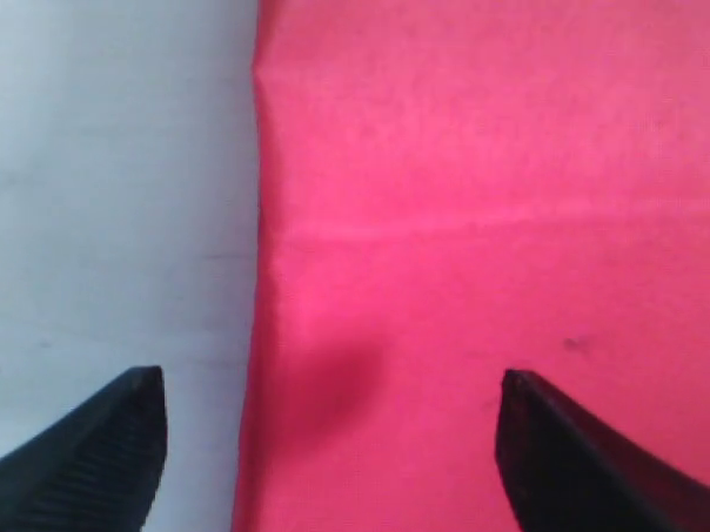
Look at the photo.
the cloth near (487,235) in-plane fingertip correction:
right: 3.5 centimetres; up: 2.8 centimetres
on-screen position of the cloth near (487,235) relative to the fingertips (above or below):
above
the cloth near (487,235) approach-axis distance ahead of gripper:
3.0 centimetres
